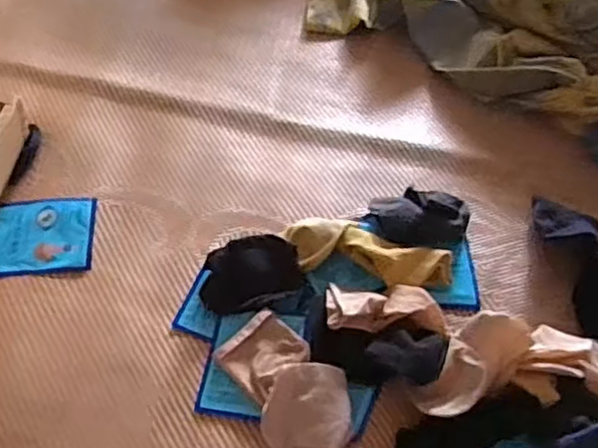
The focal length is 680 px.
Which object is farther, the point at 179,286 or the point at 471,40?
the point at 471,40

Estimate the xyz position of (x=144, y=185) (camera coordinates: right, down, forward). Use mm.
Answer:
(-166, -42, 738)

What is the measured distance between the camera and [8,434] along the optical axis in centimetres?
58.4

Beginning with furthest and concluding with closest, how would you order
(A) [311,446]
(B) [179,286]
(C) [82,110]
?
(C) [82,110] → (B) [179,286] → (A) [311,446]

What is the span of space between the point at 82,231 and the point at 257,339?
0.216m

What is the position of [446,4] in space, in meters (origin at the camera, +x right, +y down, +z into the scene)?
(0.192, -0.286, 0.886)

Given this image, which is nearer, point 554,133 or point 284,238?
point 284,238

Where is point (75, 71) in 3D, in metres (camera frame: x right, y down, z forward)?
(-0.271, -0.185, 0.836)

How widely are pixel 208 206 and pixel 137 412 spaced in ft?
0.753

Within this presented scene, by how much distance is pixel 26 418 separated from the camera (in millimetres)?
592

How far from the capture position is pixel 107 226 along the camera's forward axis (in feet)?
2.304

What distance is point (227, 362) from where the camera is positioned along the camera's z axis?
62.2cm

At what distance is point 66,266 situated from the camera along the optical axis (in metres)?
0.673

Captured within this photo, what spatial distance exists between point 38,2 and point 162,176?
33.6 cm

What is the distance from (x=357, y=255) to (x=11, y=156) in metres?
0.368

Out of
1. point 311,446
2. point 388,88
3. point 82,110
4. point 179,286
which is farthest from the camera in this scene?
point 388,88

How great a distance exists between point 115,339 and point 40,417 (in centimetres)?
9.0

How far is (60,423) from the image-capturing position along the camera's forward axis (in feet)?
1.949

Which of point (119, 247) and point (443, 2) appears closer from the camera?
point (119, 247)

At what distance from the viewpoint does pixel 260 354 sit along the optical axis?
0.622 m

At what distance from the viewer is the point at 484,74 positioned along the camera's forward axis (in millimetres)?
822

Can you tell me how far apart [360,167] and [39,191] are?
1.142 feet

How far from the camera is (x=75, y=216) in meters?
0.705
